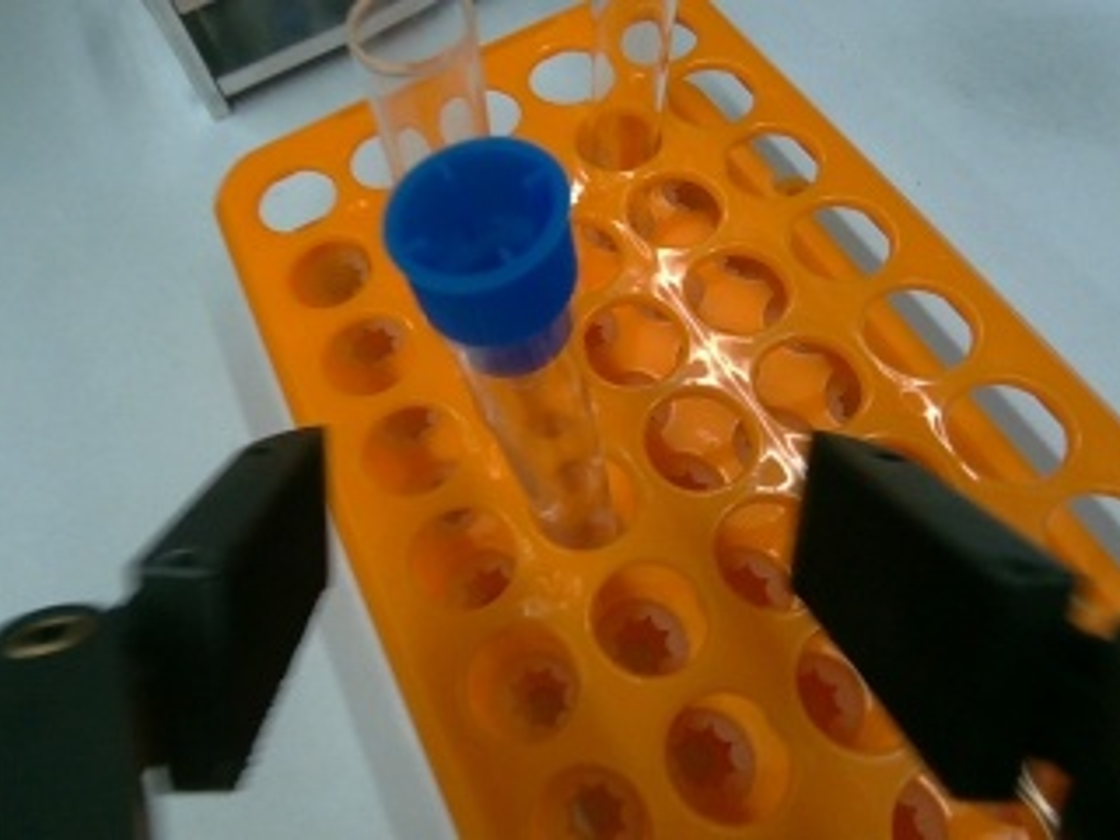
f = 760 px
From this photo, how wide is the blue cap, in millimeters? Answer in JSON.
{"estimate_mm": 15}
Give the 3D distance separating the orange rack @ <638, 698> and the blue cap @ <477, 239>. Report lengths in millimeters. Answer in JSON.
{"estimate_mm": 80}
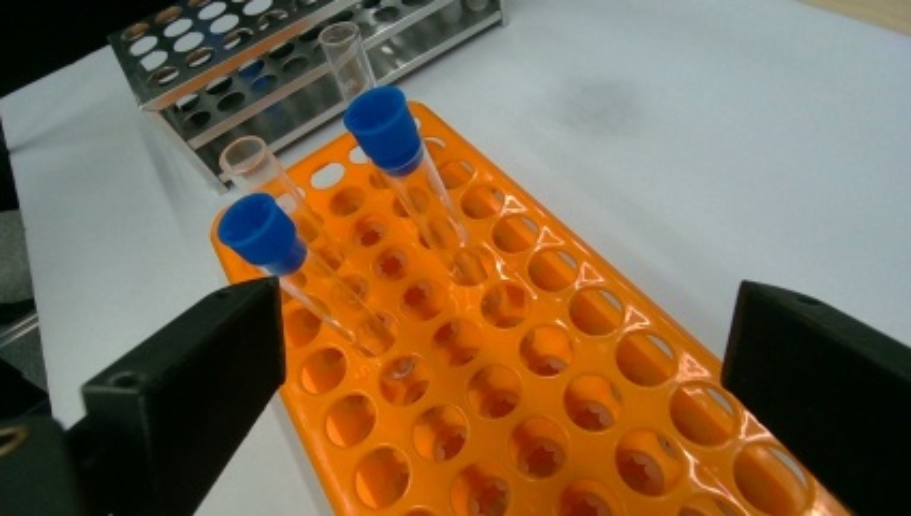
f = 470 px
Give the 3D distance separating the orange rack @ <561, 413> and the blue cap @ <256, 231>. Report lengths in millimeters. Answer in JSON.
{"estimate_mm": 105}
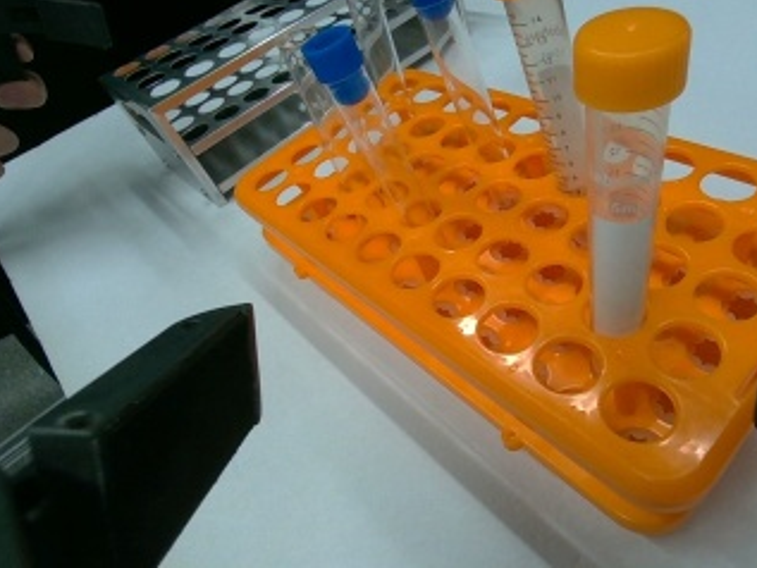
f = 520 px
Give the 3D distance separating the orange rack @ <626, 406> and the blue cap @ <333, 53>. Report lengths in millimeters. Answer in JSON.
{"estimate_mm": 131}
